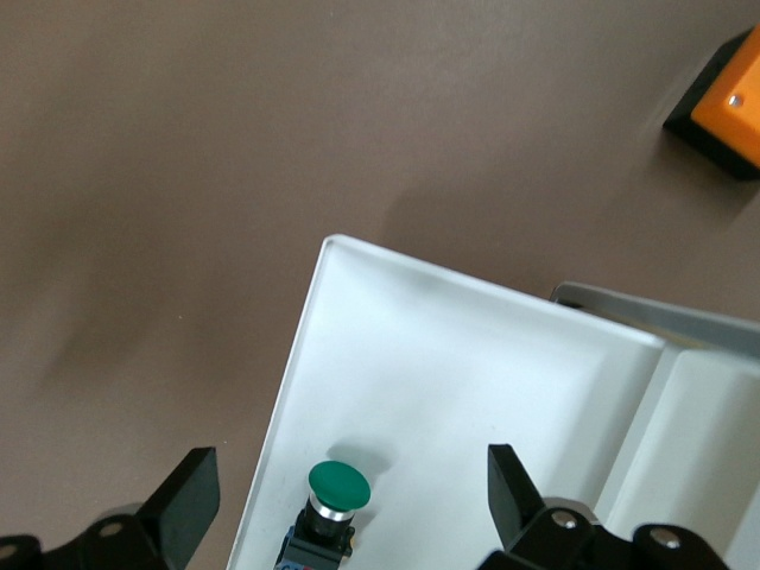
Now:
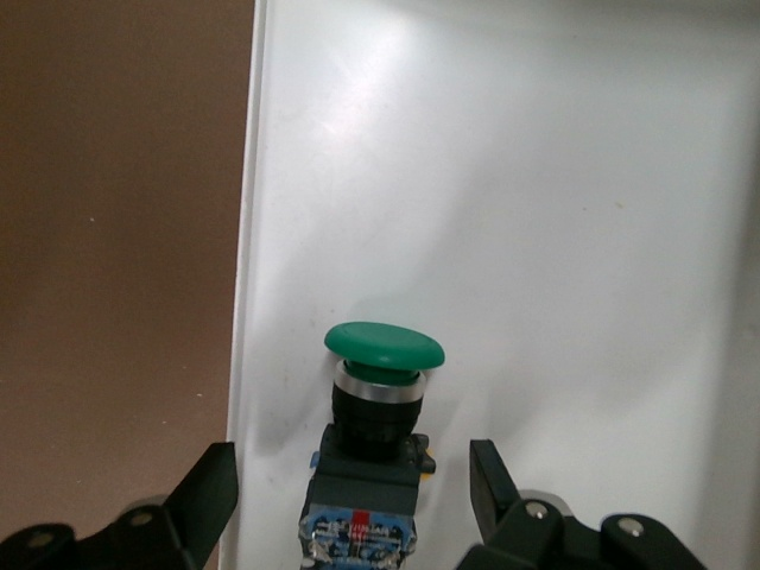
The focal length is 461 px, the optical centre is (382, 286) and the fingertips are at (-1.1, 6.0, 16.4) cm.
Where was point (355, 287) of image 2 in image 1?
[333, 440]
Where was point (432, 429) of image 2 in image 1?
[358, 525]
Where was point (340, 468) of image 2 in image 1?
[301, 544]
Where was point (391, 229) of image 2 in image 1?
[361, 414]
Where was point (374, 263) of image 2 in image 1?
[347, 429]
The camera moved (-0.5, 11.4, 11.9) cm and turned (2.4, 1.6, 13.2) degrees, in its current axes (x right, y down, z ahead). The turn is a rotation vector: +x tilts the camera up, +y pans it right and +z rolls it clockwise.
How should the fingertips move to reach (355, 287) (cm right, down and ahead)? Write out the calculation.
Match in image 1: (333, 440)
Lens distortion: small
Without the rotation = (333, 440) rotated by (-2.4, -1.6, -13.2) degrees = (359, 471)
Parallax in y = 471 - 287 = 184 px
Pixels from centre = 471 - 286 = 185 px
Depth = (focal length * move down - pixels from centre * move ahead) / parallax = (461 * 11.4 - 185 * 11.9) / 184 = (5255.4 - 2201.5) / 184 = 3053.9 / 184 = 16.6 cm
Right of the camera = (x - centre x) * depth / focal length = (355 - 382) * 16.6 / 461 = -1.0 cm
Down from the camera = (y - centre y) * depth / focal length = (287 - 286) * 16.6 / 461 = 0.0 cm
From the fingertips = (right, down, depth) - fingertips = (-1.0, 0.0, 16.6) - (-1.1, 6.0, 16.4) = (0.1, -6.0, 0.2) cm
Between the fingers? no
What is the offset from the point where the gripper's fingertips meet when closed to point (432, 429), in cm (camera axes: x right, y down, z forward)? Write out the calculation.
Match in image 1: (358, 525)
Lens distortion: small
Without the rotation = (358, 525) rotated by (-2.4, -1.6, -13.2) degrees = (403, 551)
Parallax in y = 551 - 429 = 122 px
Pixels from centre = 551 - 286 = 265 px
Depth = (focal length * move down - pixels from centre * move ahead) / parallax = (461 * 11.4 - 265 * 11.9) / 122 = (5255.4 - 3153.5) / 122 = 2101.9 / 122 = 17.2 cm
Right of the camera = (x - centre x) * depth / focal length = (432 - 382) * 17.2 / 461 = 1.9 cm
Down from the camera = (y - centre y) * depth / focal length = (429 - 286) * 17.2 / 461 = 5.3 cm
From the fingertips = (right, down, depth) - fingertips = (1.9, 5.3, 17.2) - (-1.1, 6.0, 16.4) = (3.0, -0.7, 0.8) cm
Between the fingers? maybe
